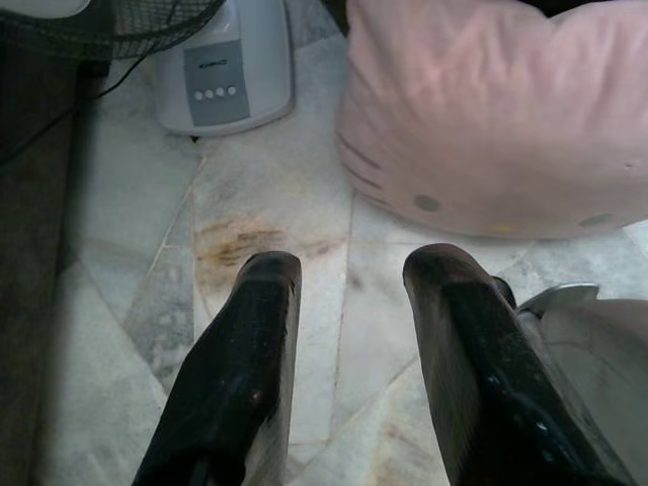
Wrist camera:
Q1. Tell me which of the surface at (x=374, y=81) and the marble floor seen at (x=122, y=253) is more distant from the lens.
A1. I think the marble floor seen at (x=122, y=253).

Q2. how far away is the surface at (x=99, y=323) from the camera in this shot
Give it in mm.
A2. I'd estimate 662 millimetres.

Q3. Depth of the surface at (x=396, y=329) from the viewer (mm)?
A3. The surface at (x=396, y=329) sits about 599 millimetres away.

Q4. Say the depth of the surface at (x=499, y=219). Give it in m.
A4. Its depth is about 0.511 metres.

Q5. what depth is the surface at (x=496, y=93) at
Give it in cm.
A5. 34.9 centimetres from the camera.

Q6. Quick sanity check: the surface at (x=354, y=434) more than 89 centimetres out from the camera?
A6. No

